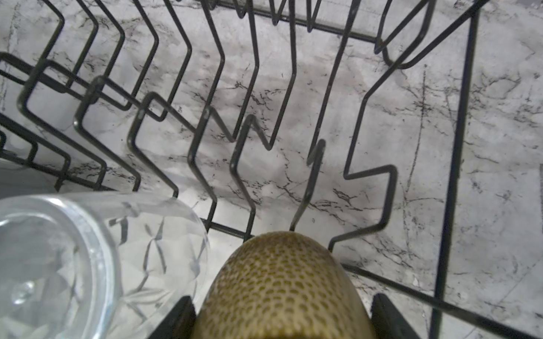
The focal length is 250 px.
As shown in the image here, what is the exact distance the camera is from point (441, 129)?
186 millimetres

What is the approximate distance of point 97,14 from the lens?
0.756 ft

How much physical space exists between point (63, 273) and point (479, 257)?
0.227m

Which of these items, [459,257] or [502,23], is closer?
[459,257]

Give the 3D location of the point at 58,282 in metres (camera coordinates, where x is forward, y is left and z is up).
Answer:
(0.081, 0.068, -0.034)

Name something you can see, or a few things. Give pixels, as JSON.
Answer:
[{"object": "close clear glass", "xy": [24, 295]}]

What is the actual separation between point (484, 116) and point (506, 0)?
0.110 metres

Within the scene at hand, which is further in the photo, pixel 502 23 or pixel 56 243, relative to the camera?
pixel 502 23

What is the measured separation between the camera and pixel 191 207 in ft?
0.601

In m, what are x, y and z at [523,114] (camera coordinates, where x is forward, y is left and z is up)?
(0.185, -0.197, 0.040)

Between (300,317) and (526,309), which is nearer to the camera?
(300,317)

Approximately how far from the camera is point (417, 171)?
0.179 meters

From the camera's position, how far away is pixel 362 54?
20.0 cm

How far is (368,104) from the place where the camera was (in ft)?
0.627

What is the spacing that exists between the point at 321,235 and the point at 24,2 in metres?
0.328

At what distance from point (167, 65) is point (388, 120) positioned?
0.598 ft

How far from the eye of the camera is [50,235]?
0.082m

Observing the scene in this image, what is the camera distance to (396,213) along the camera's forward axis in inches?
6.83
